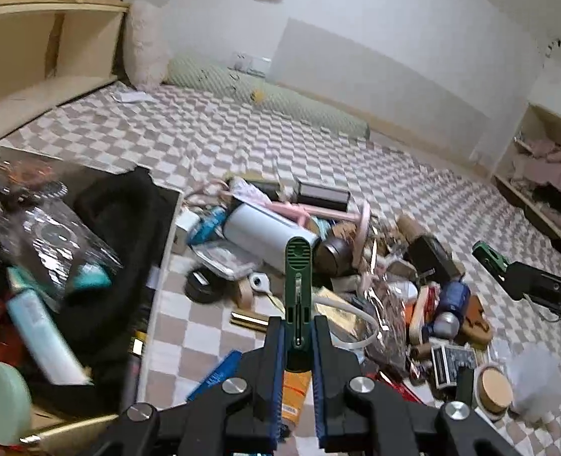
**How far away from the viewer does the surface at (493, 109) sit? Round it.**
51 inches

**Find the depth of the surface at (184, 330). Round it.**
12 inches

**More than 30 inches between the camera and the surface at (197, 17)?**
yep

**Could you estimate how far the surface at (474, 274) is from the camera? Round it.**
25 inches

